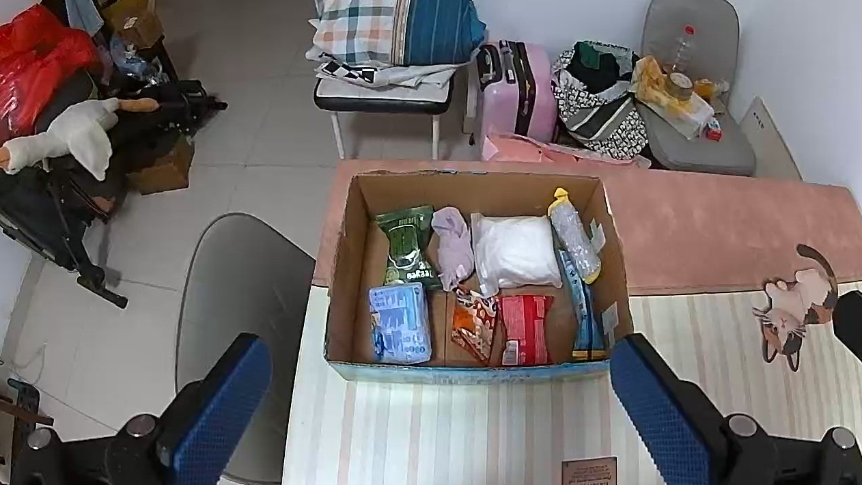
- Suppose the image were accidentally flipped left-to-right. On which side of centre would the bottle located at <562, 213> then be, right or left?
- left
- If objects are stored in an array ordered by image column, with index 0 at the left, which gets the last index: the bottle located at <562, 213> or the blue packet located at <399, 309>?
- the bottle
